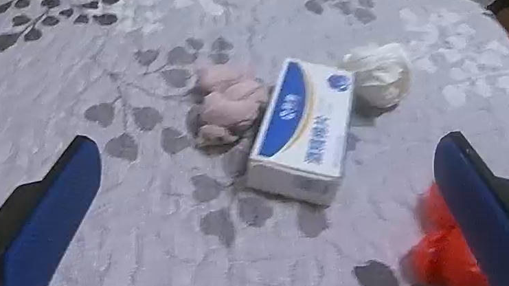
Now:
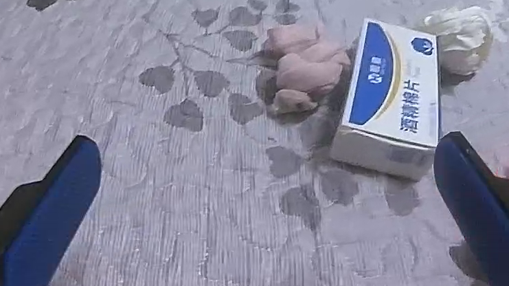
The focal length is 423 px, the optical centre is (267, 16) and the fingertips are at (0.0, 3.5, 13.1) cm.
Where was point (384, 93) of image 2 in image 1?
[294, 128]
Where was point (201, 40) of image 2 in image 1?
[141, 79]
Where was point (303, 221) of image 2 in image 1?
[220, 240]
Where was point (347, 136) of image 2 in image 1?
[256, 167]
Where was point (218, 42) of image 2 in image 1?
[155, 80]
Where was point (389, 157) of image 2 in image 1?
[296, 186]
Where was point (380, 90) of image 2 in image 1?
[290, 125]
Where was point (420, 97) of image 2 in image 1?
[329, 132]
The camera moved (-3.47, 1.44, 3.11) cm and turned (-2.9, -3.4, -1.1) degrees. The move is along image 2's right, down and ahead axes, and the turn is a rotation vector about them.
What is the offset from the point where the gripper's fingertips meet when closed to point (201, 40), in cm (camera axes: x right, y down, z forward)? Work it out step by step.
Match in image 1: (141, 79)
Lens distortion: too large to triangulate
Depth by eye ≈ 29.8 cm
Right of the camera = (x - centre x) × depth / focal length = (201 - 267) × 29.8 / 423 = -4.6 cm
Down from the camera = (y - centre y) × depth / focal length = (40 - 16) × 29.8 / 423 = 1.7 cm
From the fingertips = (right, down, depth) - fingertips = (-4.6, 1.7, 29.8) - (0.0, 3.5, 13.1) = (-4.6, -1.8, 16.7) cm
Between the fingers? no
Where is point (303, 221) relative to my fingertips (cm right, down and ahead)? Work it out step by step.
Match in image 1: (220, 240)
Lens distortion: too large to triangulate
Depth by eye ≈ 19.2 cm
Right of the camera ≈ 1.8 cm
Down from the camera ≈ 10.1 cm
From the fingertips = (right, down, depth) - fingertips = (1.8, 10.1, 19.2) - (0.0, 3.5, 13.1) = (1.8, 6.6, 6.1) cm
Between the fingers? no
